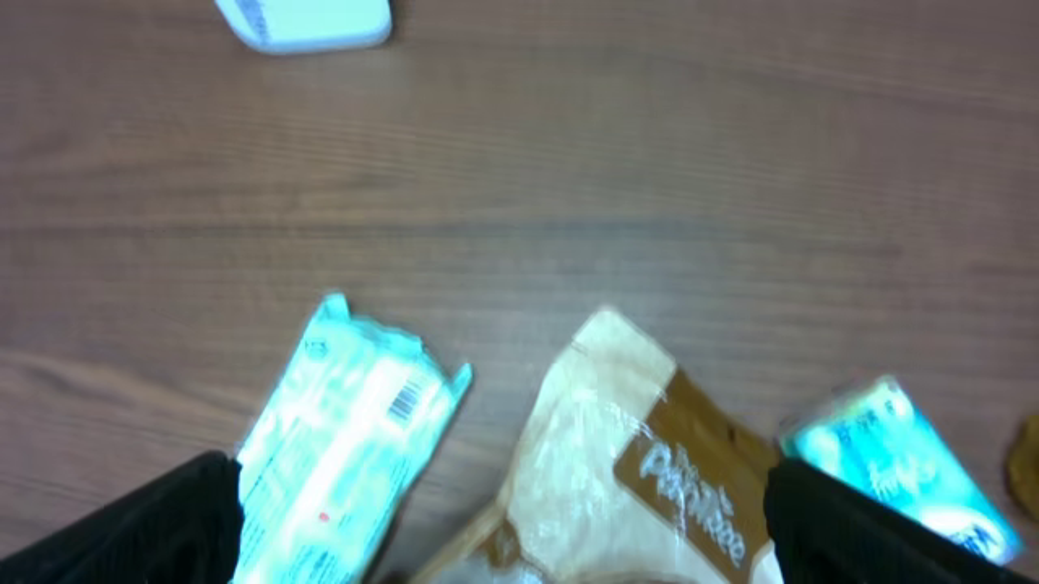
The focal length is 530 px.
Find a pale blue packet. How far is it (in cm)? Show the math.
Position in the image: (344, 437)
Endpoints: (256, 422), (399, 499)
Size in the image = sqrt((399 - 256)^2 + (499 - 422)^2) = 162 px
Physical size ≈ 6.7 cm
Depth = focal length * physical size / size in the image = 530 * 6.7 / 162 = 21.9 cm
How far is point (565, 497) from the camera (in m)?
0.209
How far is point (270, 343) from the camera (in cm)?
25.9
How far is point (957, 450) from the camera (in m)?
0.231
